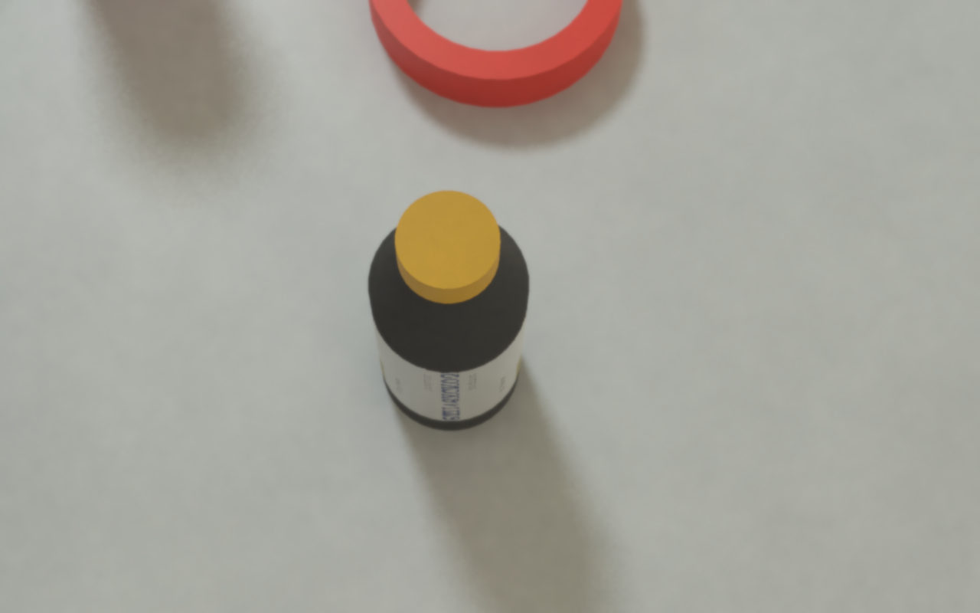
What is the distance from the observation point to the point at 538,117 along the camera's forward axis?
0.599 m

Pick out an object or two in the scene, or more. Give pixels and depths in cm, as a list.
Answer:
- bottle [449, 311]: 46.1 cm

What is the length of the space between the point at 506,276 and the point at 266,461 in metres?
0.136

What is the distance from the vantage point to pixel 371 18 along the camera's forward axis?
0.609 m

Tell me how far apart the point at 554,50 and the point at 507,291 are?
144 mm

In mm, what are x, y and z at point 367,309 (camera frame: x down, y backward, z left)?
(1, -574, 45)

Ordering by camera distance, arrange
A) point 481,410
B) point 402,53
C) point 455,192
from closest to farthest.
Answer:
point 455,192
point 481,410
point 402,53

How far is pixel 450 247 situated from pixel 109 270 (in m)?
0.183

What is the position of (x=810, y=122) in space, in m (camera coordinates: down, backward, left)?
(-0.070, -0.600, -0.122)

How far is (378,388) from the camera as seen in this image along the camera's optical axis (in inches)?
22.22

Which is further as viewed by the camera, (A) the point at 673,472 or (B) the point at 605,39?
(B) the point at 605,39

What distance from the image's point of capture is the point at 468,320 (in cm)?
46.5

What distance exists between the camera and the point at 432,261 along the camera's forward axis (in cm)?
44.5

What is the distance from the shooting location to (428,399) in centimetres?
52.2

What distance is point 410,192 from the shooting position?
0.589 meters

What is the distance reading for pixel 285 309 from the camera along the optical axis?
22.57 inches

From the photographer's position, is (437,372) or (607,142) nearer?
(437,372)
